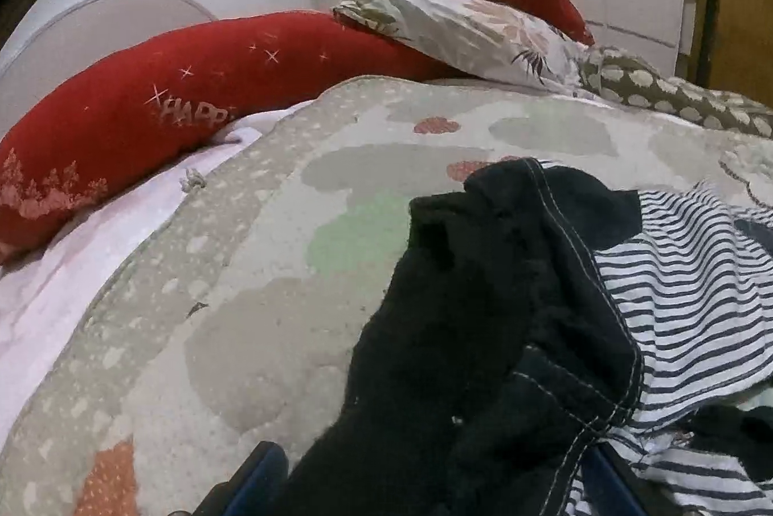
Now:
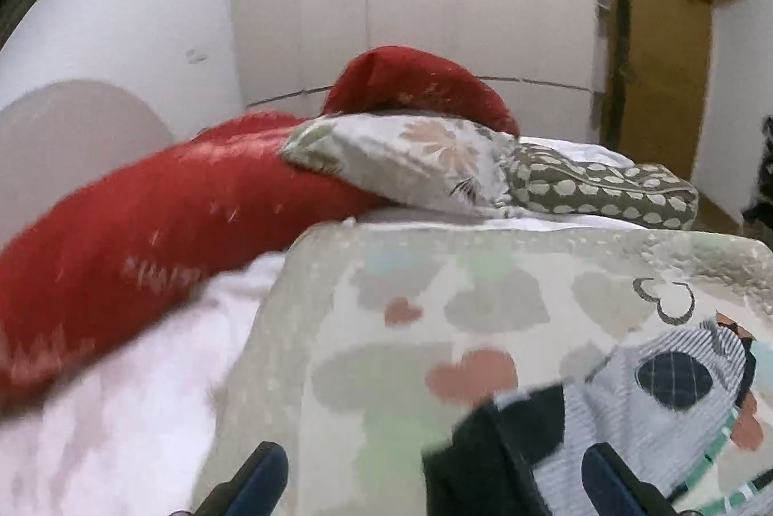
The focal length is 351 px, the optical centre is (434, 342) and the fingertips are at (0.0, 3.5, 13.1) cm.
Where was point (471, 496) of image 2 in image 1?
[478, 253]
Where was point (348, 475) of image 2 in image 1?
[303, 244]
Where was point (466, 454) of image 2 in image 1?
[483, 201]
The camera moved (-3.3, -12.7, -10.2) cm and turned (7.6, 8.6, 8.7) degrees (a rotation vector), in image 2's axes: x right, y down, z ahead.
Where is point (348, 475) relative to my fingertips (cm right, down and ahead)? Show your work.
Match in image 1: (303, 244)
Lens distortion: too large to triangulate
Depth by eye ≈ 27.2 cm
Right of the camera ≈ -7.2 cm
Down from the camera ≈ 11.1 cm
Offset = (right, down, depth) - fingertips = (-7.2, 11.1, 27.2) - (0.0, 3.5, 13.1) = (-7.2, 7.6, 14.1) cm
Between the fingers? no
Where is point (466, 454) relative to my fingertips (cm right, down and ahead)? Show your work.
Match in image 1: (483, 201)
Lens distortion: small
Without the rotation = (483, 201) rotated by (-7.6, -8.6, -8.7) degrees = (412, 252)
Shift in y = 252 - 454 = -202 px
Pixels from centre = 252 - 342 = -90 px
Depth = (focal length * move down - pixels from centre * move ahead) / shift = (351 * (-12.7) - (-90) * (-10.2)) / (-202) = (-4457.7 - 918) / (-202) = -5375.7 / (-202) = 26.6 cm
Right of the camera ≈ 2.5 cm
Down from the camera ≈ 8.8 cm
Offset = (right, down, depth) - fingertips = (2.5, 8.8, 26.6) - (0.0, 3.5, 13.1) = (2.5, 5.3, 13.5) cm
Between the fingers? no
